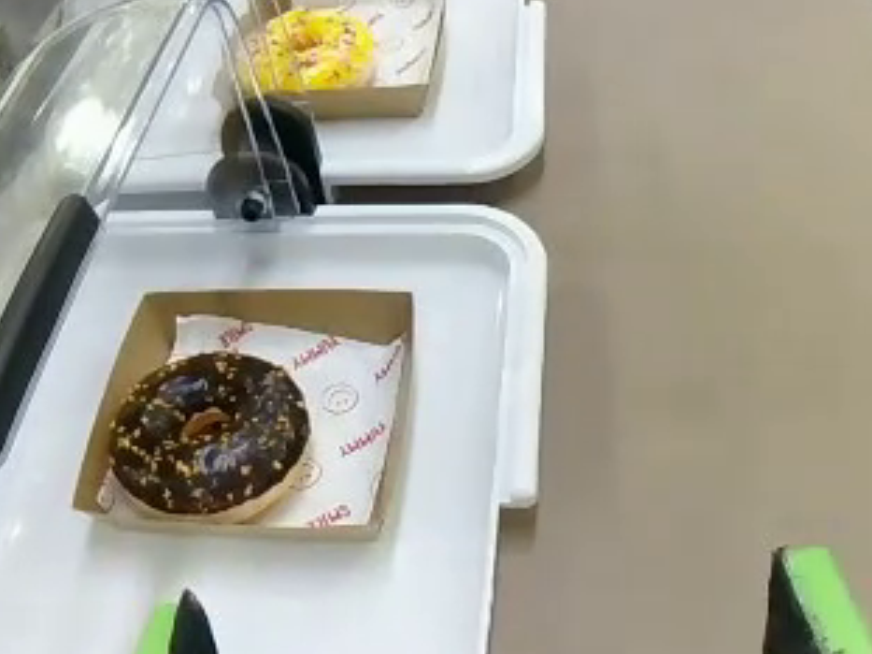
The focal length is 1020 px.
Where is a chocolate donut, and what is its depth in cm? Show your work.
Pixel: (211, 433)
Endpoints: (114, 425), (306, 443)
Span in pixels = sqrt((306 - 114)^2 + (443 - 425)^2) = 193 px
Real span ≈ 9.0 cm
Depth = focal length * real span / span in pixels = 1020 * 9.0 / 193 = 47.6 cm
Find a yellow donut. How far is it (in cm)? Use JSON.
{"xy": [318, 49], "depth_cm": 65.0}
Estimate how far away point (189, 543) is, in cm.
44.6
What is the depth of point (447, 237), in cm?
53.4
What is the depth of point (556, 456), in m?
0.461
